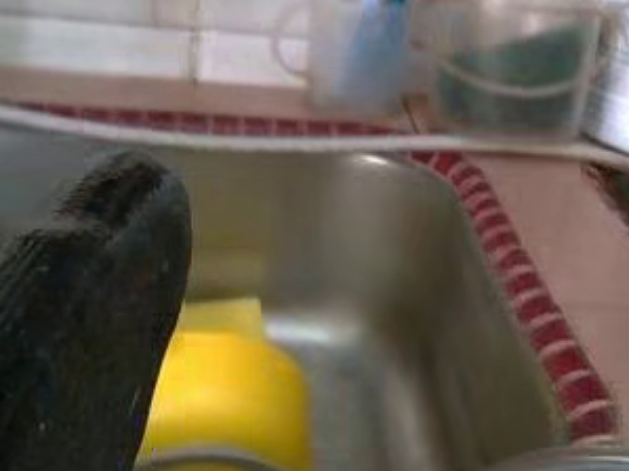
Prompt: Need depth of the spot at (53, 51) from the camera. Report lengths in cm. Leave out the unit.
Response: 57.8

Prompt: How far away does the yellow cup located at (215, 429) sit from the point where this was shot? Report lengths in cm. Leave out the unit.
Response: 40.8

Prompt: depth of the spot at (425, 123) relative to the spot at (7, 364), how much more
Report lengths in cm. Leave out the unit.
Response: 46.2

